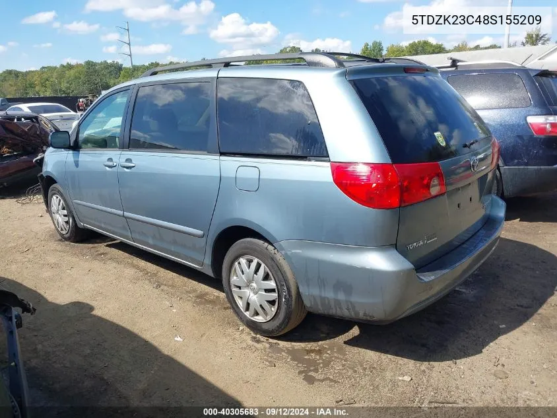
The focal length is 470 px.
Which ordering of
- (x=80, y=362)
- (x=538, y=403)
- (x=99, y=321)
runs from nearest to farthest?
(x=538, y=403)
(x=80, y=362)
(x=99, y=321)

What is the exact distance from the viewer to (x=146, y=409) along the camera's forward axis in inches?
108

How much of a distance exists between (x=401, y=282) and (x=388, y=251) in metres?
0.19

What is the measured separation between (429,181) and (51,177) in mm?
4562

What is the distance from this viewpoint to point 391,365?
3035 mm

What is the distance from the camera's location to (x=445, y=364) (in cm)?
299

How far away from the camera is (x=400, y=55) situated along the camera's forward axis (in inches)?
2839

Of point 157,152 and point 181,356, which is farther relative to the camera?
point 157,152

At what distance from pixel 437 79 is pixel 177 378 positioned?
2811mm

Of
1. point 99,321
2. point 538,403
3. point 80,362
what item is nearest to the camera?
point 538,403

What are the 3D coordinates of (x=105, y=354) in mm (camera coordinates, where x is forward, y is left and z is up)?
(3302, 1219, -1022)

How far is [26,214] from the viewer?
7.39m

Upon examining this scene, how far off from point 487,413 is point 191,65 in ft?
11.2

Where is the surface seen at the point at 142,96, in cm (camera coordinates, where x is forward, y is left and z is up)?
(428, 124, 103)

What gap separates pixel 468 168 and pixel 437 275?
781 millimetres

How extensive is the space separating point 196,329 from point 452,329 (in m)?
1.89

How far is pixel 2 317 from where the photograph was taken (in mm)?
2433

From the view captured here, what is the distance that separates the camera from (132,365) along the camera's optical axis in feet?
10.4

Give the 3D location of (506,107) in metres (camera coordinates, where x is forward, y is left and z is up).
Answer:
(5.81, -2.82, 1.25)

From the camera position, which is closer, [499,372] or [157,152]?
[499,372]

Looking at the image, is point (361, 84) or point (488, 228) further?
point (488, 228)

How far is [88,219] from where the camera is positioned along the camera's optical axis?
5084mm

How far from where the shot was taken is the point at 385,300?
2697mm
